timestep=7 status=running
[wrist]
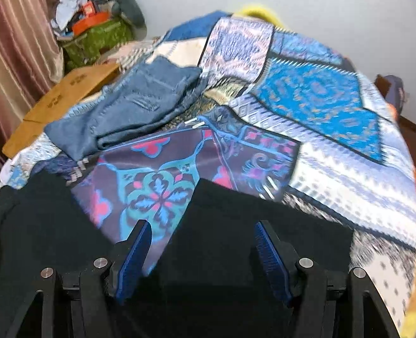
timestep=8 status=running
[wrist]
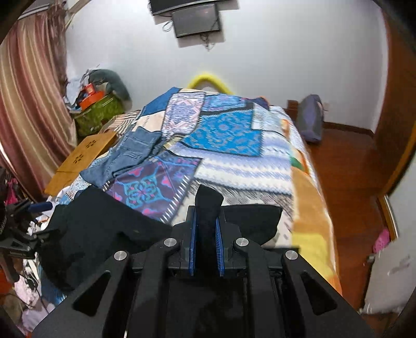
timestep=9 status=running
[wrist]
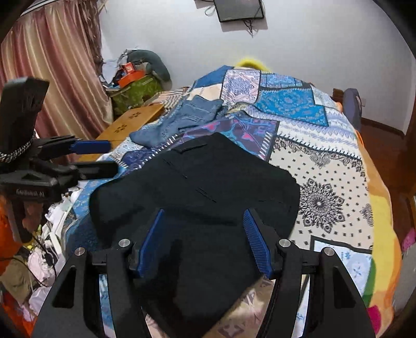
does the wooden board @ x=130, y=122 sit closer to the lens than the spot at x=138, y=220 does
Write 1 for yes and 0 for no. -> 0
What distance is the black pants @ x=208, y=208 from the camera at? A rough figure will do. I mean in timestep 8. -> roughly 12 cm
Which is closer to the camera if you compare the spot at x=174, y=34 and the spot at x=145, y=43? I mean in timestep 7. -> the spot at x=174, y=34
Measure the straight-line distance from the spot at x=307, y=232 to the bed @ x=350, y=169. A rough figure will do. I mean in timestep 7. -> roughly 11 cm
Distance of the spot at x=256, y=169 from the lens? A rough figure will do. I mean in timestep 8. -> roughly 38 cm
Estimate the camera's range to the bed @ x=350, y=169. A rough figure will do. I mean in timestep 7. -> roughly 20 cm
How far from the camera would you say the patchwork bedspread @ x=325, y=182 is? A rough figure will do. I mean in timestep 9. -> roughly 23 cm
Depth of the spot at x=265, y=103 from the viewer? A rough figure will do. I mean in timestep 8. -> roughly 73 cm
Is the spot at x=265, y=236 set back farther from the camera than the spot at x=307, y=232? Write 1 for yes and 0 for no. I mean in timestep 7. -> 0
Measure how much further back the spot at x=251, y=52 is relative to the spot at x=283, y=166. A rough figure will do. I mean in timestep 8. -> roughly 69 cm
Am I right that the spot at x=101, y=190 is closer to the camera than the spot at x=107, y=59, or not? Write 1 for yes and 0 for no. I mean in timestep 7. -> 1
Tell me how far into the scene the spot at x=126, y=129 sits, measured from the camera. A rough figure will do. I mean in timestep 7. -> roughly 26 cm
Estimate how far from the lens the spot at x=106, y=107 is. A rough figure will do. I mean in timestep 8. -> roughly 137 cm
